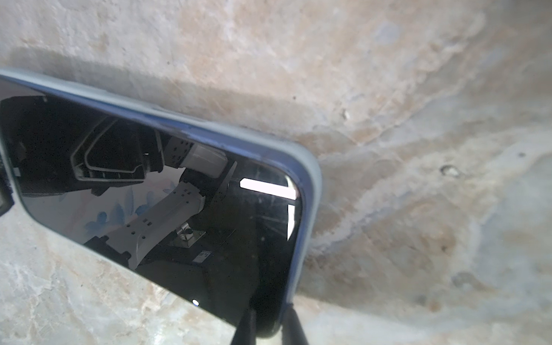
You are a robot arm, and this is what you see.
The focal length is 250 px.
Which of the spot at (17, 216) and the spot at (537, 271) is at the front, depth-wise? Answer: I'd say the spot at (537, 271).
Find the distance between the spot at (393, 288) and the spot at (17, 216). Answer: Just about 21.5 centimetres.
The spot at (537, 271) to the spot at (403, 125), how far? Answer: About 5.6 centimetres, straight-line.
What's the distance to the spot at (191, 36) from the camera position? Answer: Roughly 8.6 centimetres.
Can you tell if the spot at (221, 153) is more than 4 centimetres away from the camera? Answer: yep
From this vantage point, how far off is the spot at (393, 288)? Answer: The depth is 9.2 centimetres.
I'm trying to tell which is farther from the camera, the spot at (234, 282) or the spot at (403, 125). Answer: Probably the spot at (234, 282).
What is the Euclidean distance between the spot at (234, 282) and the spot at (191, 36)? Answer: Somewhere around 8.4 centimetres.
